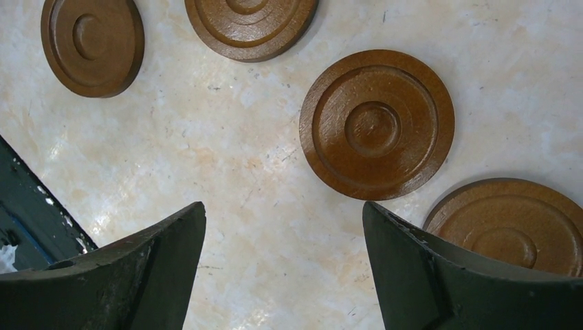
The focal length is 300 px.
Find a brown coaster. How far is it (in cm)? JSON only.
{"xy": [377, 120], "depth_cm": 22.0}
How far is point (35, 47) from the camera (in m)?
0.30
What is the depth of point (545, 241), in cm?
20.0
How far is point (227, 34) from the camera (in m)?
0.23
